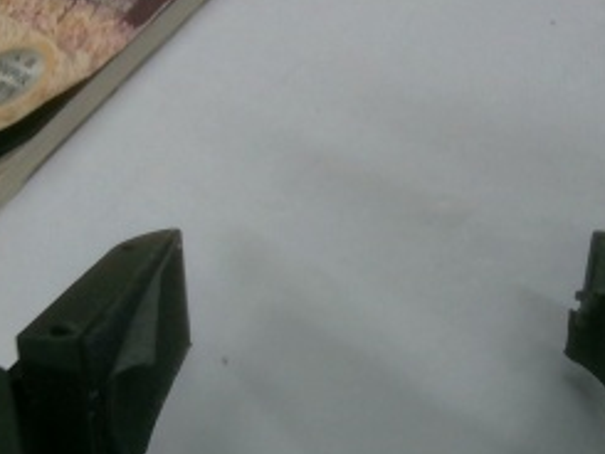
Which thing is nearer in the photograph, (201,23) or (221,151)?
(221,151)

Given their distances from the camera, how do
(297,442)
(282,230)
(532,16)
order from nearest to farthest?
(297,442)
(282,230)
(532,16)

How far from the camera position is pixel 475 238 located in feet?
0.40

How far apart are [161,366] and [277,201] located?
0.06 meters

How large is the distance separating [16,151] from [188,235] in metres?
0.05

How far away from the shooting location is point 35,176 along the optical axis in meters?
0.15

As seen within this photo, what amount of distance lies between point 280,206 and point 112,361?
0.237 feet

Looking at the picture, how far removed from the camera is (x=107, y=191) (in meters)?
0.14

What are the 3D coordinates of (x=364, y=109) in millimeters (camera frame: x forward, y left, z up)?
(144, -17, 32)

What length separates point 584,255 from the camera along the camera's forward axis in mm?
116

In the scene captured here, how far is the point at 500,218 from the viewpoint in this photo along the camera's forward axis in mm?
124

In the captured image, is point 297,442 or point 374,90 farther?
point 374,90

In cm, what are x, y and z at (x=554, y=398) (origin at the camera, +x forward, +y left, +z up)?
(10.3, -5.0, -3.4)

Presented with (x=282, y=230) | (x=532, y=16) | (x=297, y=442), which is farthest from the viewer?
(x=532, y=16)

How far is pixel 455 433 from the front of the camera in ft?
0.34

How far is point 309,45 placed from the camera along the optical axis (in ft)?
0.52

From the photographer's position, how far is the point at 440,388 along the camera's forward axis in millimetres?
108

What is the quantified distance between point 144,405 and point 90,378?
1.3cm

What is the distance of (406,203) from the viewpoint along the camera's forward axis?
0.423ft

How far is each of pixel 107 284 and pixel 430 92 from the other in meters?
0.10

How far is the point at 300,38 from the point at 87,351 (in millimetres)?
123

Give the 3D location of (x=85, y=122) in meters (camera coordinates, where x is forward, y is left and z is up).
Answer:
(0.157, 0.062, 0.030)
